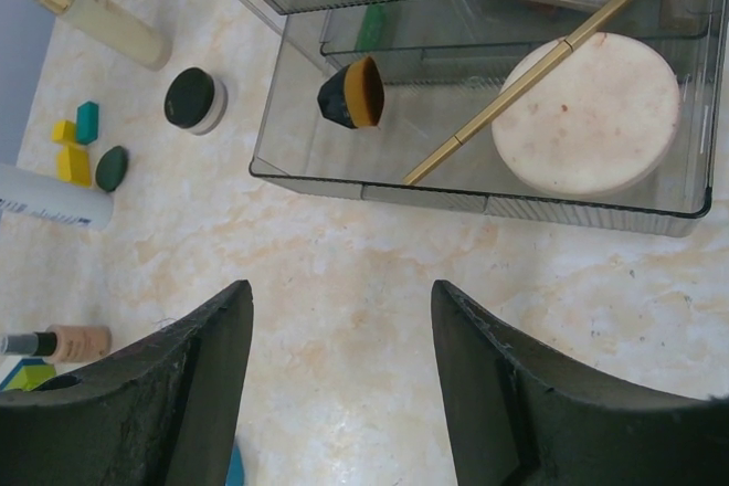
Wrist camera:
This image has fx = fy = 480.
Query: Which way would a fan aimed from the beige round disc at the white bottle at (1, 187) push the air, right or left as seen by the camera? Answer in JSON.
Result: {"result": "left"}
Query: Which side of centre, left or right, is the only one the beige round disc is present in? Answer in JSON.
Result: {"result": "right"}
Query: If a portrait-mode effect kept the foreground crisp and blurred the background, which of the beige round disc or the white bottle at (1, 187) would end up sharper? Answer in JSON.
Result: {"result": "the beige round disc"}
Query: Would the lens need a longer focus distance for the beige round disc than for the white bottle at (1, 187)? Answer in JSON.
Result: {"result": "no"}
